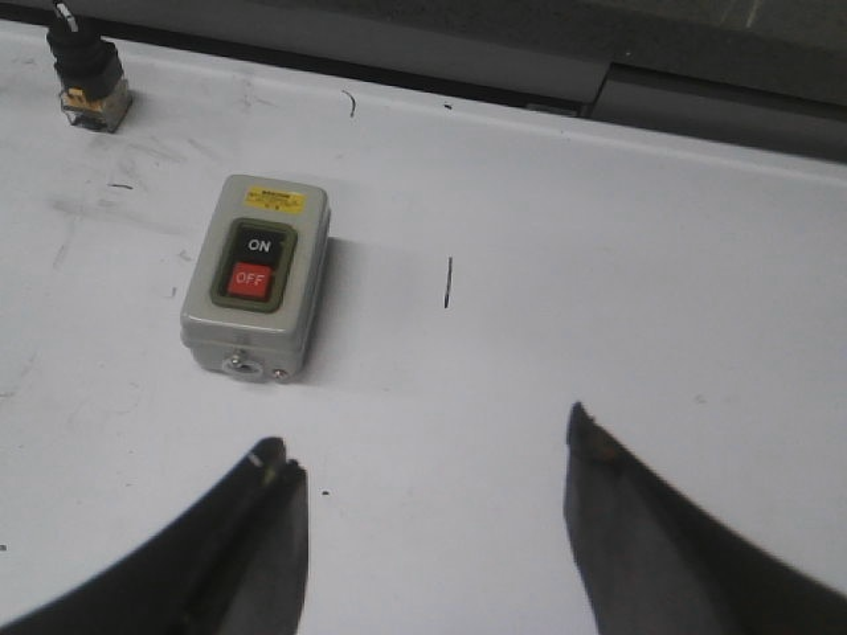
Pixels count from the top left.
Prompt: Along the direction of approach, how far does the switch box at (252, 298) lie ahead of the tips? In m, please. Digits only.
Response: 0.191

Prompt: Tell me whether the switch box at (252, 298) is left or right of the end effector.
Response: left

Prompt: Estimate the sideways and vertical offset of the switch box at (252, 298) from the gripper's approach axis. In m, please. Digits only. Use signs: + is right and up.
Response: -0.084, -0.036

